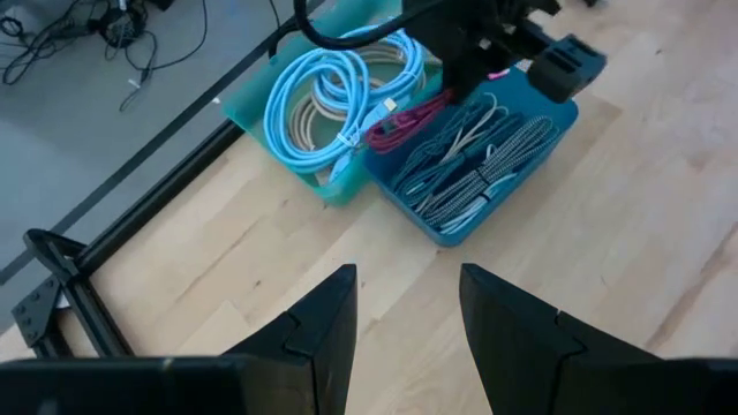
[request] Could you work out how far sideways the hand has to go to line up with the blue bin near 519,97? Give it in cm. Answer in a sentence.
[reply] Compared with the fingertips, the blue bin near 519,97 sits off to the side by 14.9 centimeters right.
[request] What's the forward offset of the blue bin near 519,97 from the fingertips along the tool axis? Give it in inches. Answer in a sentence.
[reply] The approach-axis offset between the TCP and the blue bin near 519,97 is 12.9 inches.
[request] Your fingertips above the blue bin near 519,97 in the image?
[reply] No.
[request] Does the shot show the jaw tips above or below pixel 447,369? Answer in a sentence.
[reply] In the shot, the jaw tips are above pixel 447,369.
